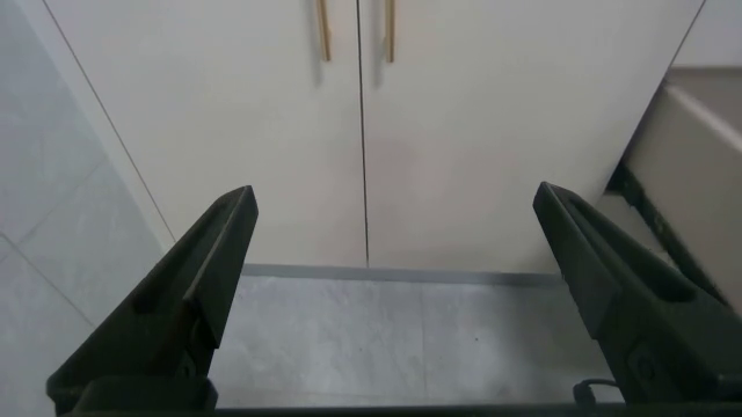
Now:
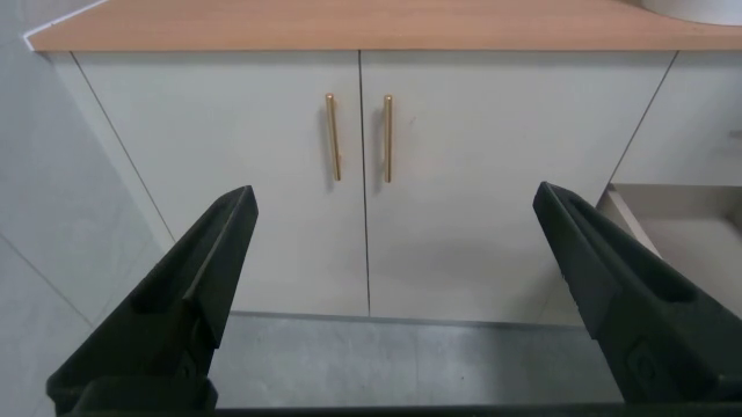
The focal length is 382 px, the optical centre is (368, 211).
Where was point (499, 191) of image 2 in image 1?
[527, 82]
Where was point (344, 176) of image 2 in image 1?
[335, 57]
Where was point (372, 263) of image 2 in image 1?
[371, 192]
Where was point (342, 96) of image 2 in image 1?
out of view
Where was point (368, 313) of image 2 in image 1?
[365, 262]
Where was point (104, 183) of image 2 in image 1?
[36, 71]
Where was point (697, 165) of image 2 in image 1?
out of view
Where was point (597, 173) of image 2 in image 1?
[653, 51]
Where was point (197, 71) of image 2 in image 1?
out of view
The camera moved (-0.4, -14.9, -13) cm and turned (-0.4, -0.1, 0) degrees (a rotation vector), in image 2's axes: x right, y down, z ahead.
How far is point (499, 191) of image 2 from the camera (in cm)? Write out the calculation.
Same point in image 1: (527, 82)
Lens distortion: small
Corrected for the turn = (527, 82) rotated by (0.4, 0.1, 0) degrees = (528, 79)
Parallax in y = 79 - 191 = -112 px
Pixels from centre = 79 - 211 = -132 px
Depth = (focal length * move down - pixels from centre * move ahead) / parallax = (382 * (-14.9) - (-132) * (-13)) / (-112) = (-5691.8 - 1716) / (-112) = -7407.8 / (-112) = 66.1 cm
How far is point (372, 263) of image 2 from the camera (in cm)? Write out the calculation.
Same point in image 1: (371, 192)
Lens distortion: small
Corrected for the turn = (371, 192) rotated by (0.4, 0.1, 0) degrees = (372, 189)
Parallax in y = 189 - 263 = -74 px
Pixels from centre = 189 - 211 = -22 px
Depth = (focal length * move down - pixels from centre * move ahead) / parallax = (382 * (-14.9) - (-22) * (-13)) / (-74) = (-5691.8 - 286) / (-74) = -5977.8 / (-74) = 80.8 cm
